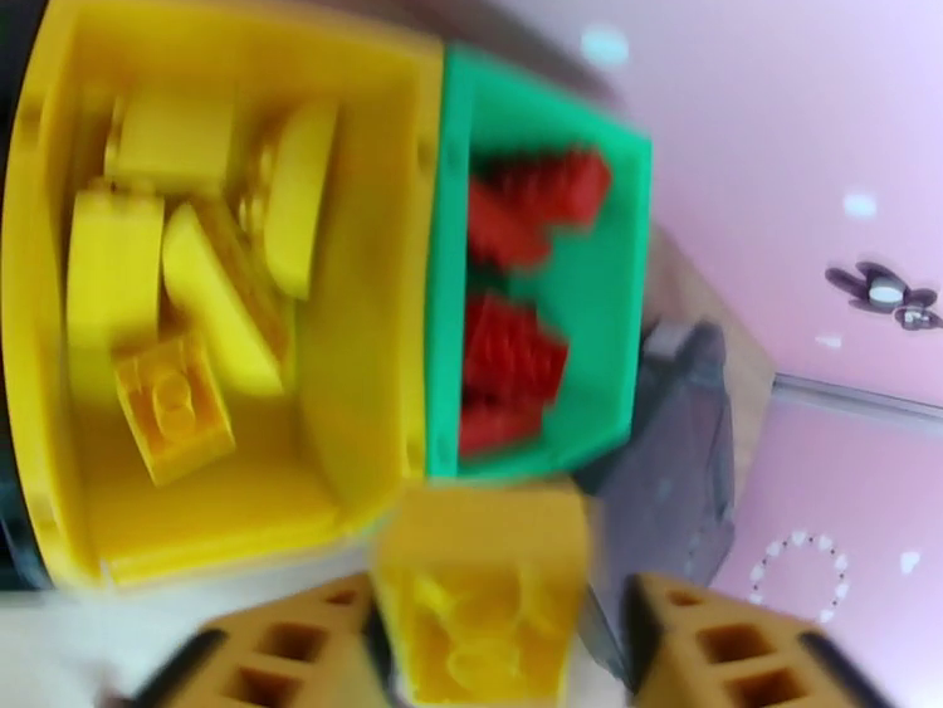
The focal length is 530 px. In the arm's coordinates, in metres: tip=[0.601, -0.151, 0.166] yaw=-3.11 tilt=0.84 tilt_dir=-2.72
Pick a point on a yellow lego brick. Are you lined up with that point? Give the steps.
Yellow lego brick: at (484, 597)
Going straight down, the gripper lands at: (244, 409)
Error right in the picture ≈ -0.016 m, after correcting for the viewing angle (in raw pixels, the point is right of the landing spot)
Error up in the picture ≈ 0.012 m, after correcting for the viewing angle (in raw pixels, the point is below the landing spot)
Picture right, in the arm's axes = (cos(yaw), sin(yaw)) = (cos(-3.11), sin(-3.11)) = (-1.000, -0.032)
Picture up, in the arm's axes = (-sin(yaw), cos(yaw)) = (0.032, -1.000)
Move = error right × picture right + error up × picture up = -0.016 × (-1.000, -0.032) + 0.012 × (0.032, -1.000) = (0.016, -0.011) m
Goal = tip + move = (0.601, -0.151) + (0.016, -0.011) = (0.617, -0.162) m
Length of the move = √(0.016² + (-0.011)²) = 0.019 m
Lined up (within 0.02 m)? 0.019 < 0.02, so yes
